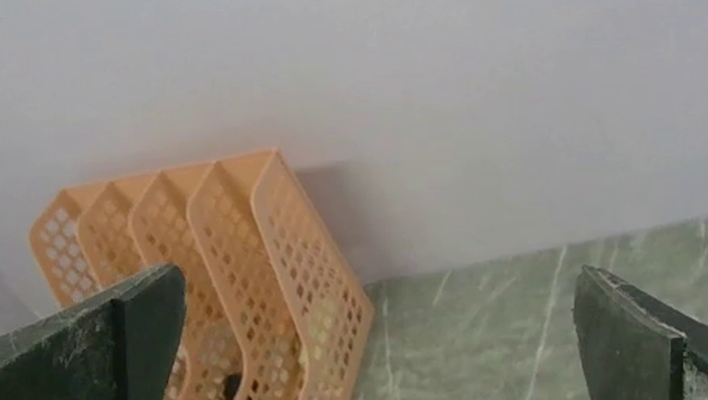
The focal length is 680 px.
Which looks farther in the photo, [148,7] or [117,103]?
[117,103]

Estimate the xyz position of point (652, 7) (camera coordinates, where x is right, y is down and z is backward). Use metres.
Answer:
(0.284, -0.183, -0.620)

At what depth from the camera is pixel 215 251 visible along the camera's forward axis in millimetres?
744

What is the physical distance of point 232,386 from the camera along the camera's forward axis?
83.6cm

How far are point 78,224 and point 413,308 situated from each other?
0.409m

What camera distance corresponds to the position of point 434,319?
826 millimetres

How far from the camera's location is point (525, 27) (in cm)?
65.6

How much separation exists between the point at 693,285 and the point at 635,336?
0.688 m

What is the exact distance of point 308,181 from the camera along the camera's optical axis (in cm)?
82.8

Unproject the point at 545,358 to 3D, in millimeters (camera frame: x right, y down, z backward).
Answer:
(208, 172, -720)

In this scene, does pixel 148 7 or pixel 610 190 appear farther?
pixel 610 190

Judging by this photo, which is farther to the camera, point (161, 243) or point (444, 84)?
point (161, 243)

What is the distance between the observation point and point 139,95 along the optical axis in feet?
2.581

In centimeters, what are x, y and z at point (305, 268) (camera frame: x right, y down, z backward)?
(-5.2, 7.5, -74.8)

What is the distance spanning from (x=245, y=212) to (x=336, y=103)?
0.168 meters

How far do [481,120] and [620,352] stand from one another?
636mm

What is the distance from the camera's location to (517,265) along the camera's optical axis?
0.835 m

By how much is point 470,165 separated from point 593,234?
0.600ft

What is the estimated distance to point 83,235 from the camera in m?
0.804

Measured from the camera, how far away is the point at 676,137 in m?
0.707

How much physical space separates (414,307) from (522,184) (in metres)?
0.210

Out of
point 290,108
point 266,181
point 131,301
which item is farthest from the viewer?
point 290,108

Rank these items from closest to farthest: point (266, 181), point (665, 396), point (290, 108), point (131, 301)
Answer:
point (665, 396) < point (131, 301) < point (266, 181) < point (290, 108)
